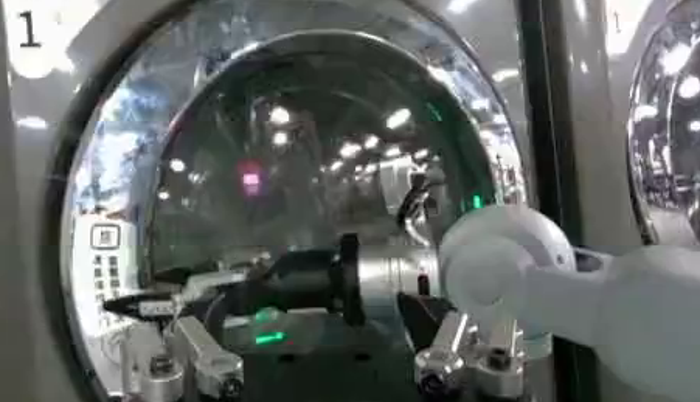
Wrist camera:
**Question:** Which of the two, the small white label at (103, 258) or the spot at pixel (430, 132), is further from the camera?
A. the spot at pixel (430, 132)
B. the small white label at (103, 258)
**Answer:** A.

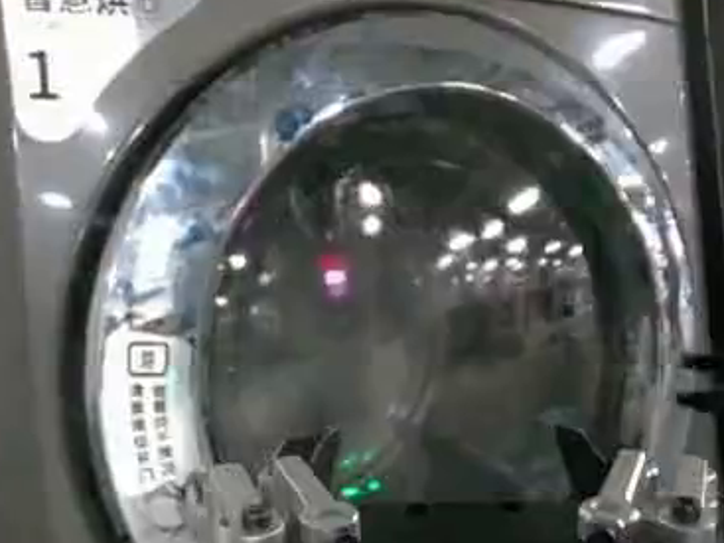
**Question:** Which of the two, the door at (387, 297) or the spot at pixel (158, 470), is further from the camera?
A. the door at (387, 297)
B. the spot at pixel (158, 470)
**Answer:** A.

